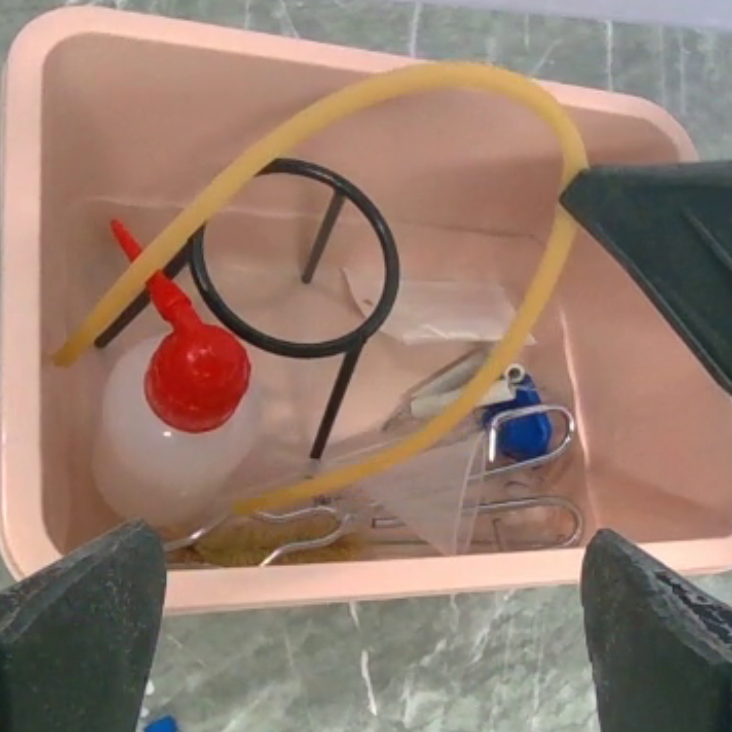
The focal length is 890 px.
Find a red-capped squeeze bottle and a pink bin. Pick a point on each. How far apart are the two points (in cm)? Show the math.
Red-capped squeeze bottle: pixel (175, 441), depth ~ 31.6 cm
Pink bin: pixel (138, 93), depth ~ 34.3 cm
Gap across the image ~ 13.6 cm
Depth gap = 34.3 - 31.6 = 2.7 cm
Total distance = sqrt(gap across the image**2 + depth gap**2) = sqrt(13.6**2 + 2.7**2) = 13.9 cm
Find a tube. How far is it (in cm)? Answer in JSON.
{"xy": [247, 165], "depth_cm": 30.9}
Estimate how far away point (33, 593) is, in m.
0.11
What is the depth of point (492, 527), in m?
0.46
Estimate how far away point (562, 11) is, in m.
0.60
